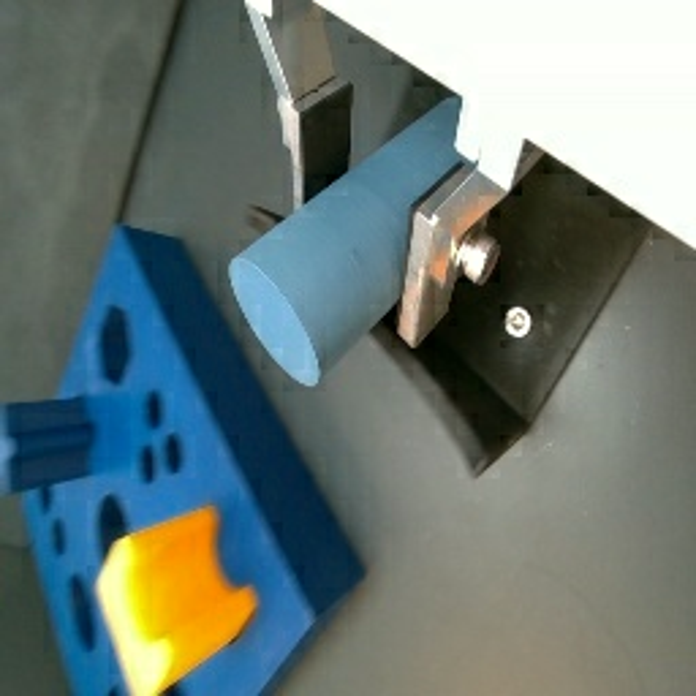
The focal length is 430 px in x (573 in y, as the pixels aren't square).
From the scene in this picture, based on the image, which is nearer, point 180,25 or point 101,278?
point 101,278

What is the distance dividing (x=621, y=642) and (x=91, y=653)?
331mm

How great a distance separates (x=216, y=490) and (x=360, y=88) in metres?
0.185

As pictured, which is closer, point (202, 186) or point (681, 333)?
point (681, 333)

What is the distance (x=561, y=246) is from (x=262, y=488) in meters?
0.166

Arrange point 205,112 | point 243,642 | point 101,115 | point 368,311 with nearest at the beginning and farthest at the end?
1. point 368,311
2. point 243,642
3. point 205,112
4. point 101,115

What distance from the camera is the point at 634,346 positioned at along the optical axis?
16.8 centimetres

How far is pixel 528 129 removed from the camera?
2.81 inches

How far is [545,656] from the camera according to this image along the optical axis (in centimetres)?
18.5

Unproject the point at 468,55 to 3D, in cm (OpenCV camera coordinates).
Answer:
(2.3, -3.9, 7.4)

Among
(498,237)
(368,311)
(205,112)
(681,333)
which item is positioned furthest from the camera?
(205,112)

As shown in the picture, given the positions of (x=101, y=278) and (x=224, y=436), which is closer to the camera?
(x=224, y=436)

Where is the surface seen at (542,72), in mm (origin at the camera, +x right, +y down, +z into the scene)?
(31, -32, 65)

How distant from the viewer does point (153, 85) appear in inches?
13.11

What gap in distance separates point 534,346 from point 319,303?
0.354ft

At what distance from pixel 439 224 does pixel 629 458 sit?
0.396ft

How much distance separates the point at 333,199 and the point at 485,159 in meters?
0.049

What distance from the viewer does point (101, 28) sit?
0.314m

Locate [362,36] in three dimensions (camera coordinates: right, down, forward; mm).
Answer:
(13, -132, 236)

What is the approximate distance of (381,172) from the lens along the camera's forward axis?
0.143 metres

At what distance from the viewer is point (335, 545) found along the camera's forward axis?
0.765 feet

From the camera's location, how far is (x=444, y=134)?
15.8 cm

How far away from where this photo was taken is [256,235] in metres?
0.281
